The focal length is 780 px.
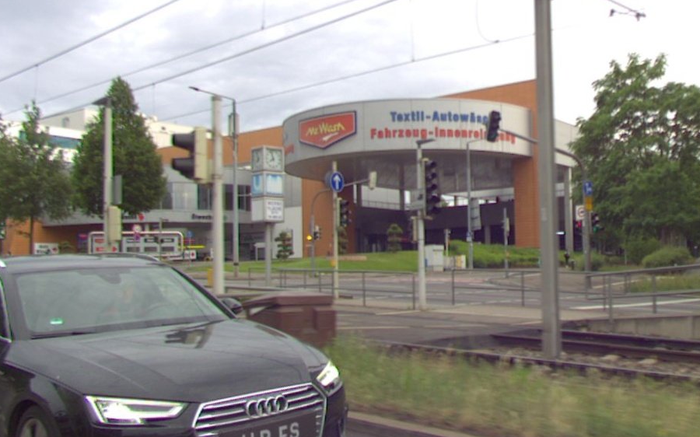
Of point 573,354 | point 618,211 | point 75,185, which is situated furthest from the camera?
point 75,185

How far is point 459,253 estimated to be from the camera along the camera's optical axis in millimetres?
67423

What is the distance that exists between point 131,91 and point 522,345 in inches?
2091

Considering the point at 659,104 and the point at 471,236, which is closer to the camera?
the point at 659,104

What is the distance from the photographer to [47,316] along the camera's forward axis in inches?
257

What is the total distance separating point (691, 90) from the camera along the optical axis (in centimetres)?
4966

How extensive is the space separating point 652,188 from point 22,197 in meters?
59.0

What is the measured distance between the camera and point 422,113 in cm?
7449

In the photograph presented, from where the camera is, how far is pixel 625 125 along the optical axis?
5018 centimetres

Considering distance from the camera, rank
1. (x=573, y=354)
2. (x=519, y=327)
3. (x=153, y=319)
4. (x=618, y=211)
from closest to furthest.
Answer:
(x=153, y=319) → (x=573, y=354) → (x=519, y=327) → (x=618, y=211)

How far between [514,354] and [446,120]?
208 ft

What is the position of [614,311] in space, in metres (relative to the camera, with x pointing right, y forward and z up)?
(6.12, 17.28, -2.09)

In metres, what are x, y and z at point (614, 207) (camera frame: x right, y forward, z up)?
(16.44, 46.50, 0.72)

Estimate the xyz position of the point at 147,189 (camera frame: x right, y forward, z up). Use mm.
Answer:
(-14658, 60090, 2061)

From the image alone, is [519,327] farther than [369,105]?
No

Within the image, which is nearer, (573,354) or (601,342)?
(573,354)

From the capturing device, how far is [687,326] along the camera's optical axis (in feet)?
45.1

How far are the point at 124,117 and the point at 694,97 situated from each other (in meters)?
40.5

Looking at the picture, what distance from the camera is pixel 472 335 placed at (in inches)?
528

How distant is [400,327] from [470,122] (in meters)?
61.7

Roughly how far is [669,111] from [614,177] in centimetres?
537

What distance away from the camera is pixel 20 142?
6923 cm

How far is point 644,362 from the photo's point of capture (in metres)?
10.9
